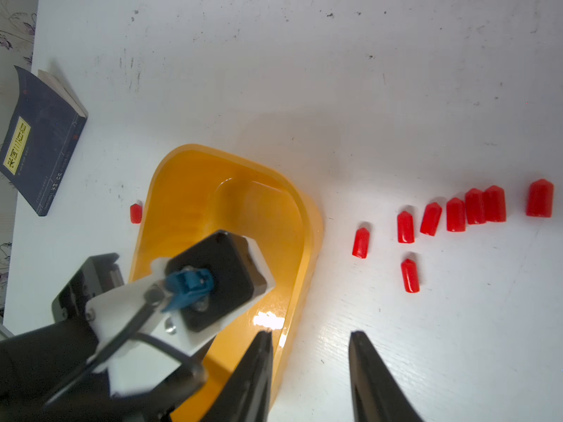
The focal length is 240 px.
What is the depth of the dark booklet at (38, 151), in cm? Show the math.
Actual span ≈ 19.5 cm
Edges: (29, 203), (53, 76)
Span in the image = √((53 − 29)² + (203 − 76)²) = 129 px
Depth = focal length × actual span / span in the image = 240 × 19.5 / 129 = 36.3 cm
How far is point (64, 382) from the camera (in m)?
0.100
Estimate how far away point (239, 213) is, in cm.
24.8
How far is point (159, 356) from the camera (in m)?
0.119
